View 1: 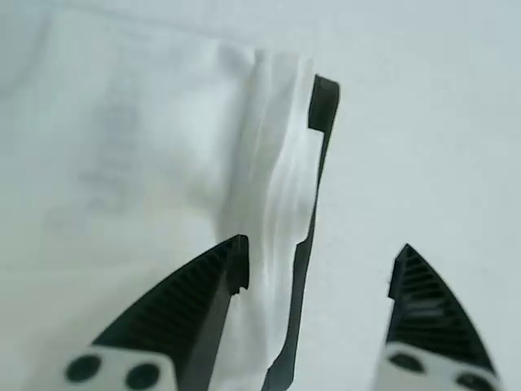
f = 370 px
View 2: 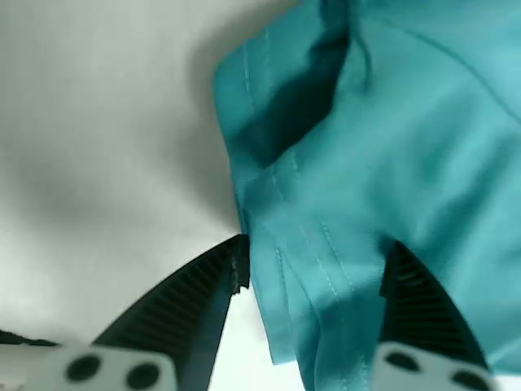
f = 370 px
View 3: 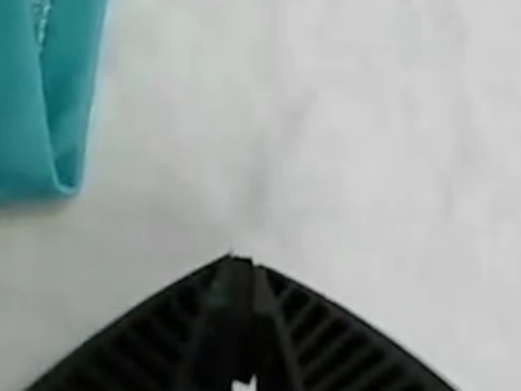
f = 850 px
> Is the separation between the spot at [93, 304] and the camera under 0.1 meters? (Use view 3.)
No.
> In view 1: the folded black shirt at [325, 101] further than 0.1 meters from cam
Yes.
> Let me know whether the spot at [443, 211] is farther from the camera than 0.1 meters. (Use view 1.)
Yes.
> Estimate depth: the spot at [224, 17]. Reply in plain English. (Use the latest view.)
The depth of the spot at [224, 17] is 0.151 meters.
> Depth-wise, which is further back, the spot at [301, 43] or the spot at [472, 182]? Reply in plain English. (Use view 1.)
From the camera's viewpoint, the farther of the spot at [301, 43] and the spot at [472, 182] is the spot at [472, 182].
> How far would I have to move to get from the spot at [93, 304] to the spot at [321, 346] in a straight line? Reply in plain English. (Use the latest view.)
A string stretched from the spot at [93, 304] to the spot at [321, 346] would measure 0.053 meters.
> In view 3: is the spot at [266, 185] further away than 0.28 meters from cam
No.
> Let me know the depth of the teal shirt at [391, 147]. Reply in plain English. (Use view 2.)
From where the picture was taken, the teal shirt at [391, 147] is about 0.107 meters away.
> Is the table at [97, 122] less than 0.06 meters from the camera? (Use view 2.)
No.
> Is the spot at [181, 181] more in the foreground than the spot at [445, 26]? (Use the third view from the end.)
Yes.
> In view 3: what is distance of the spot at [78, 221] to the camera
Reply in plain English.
The distance between the lens and the spot at [78, 221] is 0.151 meters.
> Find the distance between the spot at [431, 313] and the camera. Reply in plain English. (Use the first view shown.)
The camera is separated from the spot at [431, 313] by 0.092 meters.
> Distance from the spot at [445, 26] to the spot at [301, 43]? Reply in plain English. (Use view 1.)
Straight-line distance, the spot at [301, 43] to the spot at [445, 26]: 0.107 meters.
